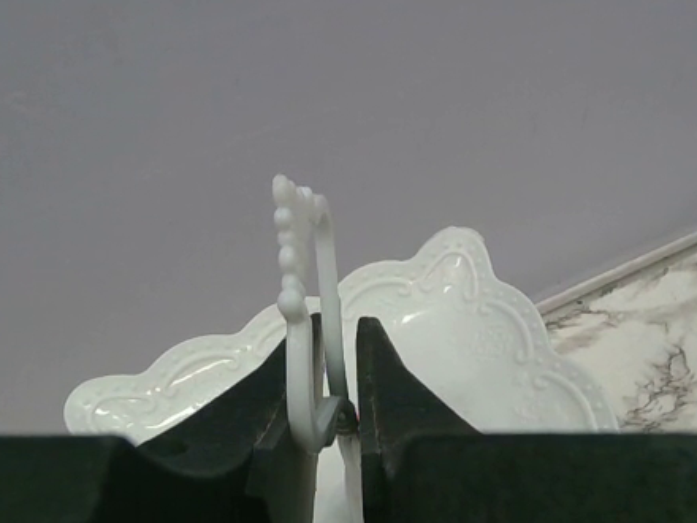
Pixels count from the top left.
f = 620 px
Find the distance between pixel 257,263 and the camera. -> Around 40.4 cm.
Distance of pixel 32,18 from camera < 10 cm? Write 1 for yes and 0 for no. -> 0
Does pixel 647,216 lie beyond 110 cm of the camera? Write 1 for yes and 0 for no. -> 0
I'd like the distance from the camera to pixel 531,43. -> It's roughly 39.0 cm from the lens.
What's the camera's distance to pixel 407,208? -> Maybe 43.0 cm.
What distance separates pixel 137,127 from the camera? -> It's about 31.7 cm away.
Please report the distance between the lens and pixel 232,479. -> Pixel 232,479 sits about 5.8 cm away.
